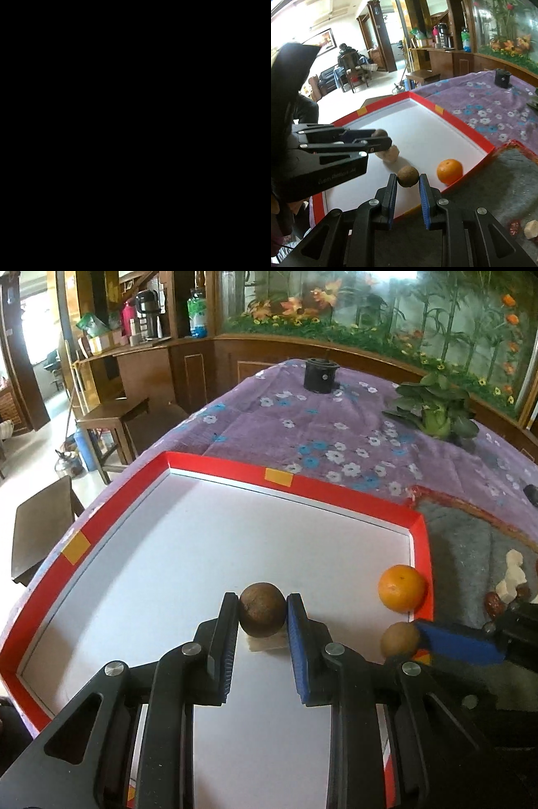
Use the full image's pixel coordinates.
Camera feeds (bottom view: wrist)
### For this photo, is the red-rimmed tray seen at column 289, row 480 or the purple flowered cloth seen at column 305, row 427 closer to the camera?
The red-rimmed tray is the nearer one.

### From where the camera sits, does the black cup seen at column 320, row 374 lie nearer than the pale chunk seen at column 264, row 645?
nope

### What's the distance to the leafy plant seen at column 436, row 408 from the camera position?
Its depth is about 316 millimetres.

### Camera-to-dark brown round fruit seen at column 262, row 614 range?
About 109 millimetres from the camera.

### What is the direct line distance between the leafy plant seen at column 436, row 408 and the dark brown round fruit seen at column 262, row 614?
I'd say 433 millimetres.

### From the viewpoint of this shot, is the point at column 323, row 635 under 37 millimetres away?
nope

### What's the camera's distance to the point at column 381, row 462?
Estimated at 286 millimetres.

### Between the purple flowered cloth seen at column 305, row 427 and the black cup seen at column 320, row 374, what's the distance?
173 millimetres or so.

